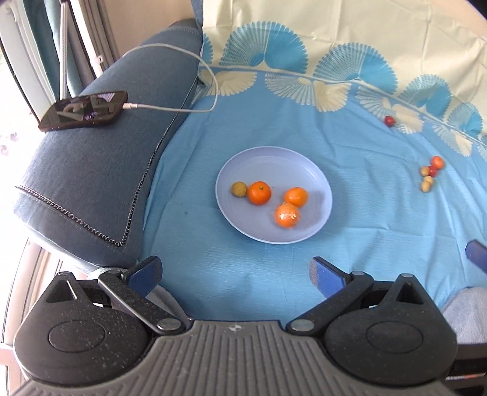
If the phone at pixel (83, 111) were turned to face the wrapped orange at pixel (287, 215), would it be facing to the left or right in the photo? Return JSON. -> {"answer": "right"}
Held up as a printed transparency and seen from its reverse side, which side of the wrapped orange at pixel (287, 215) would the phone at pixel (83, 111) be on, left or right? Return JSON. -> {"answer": "right"}
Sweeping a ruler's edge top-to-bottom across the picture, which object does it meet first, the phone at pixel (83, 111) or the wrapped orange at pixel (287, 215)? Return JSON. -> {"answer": "the phone"}
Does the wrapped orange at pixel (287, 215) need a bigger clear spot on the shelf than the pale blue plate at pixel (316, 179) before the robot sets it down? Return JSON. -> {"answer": "no"}
